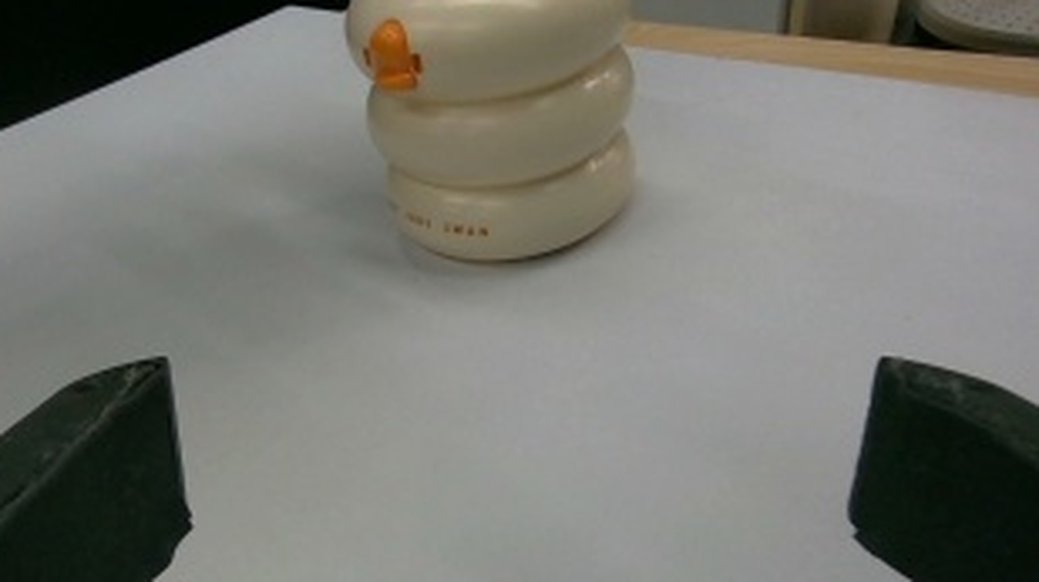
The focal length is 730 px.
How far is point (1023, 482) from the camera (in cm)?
7.0
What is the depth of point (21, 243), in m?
0.369
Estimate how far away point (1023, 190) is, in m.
0.268
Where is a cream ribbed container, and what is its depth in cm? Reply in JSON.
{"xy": [495, 68], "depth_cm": 23.2}
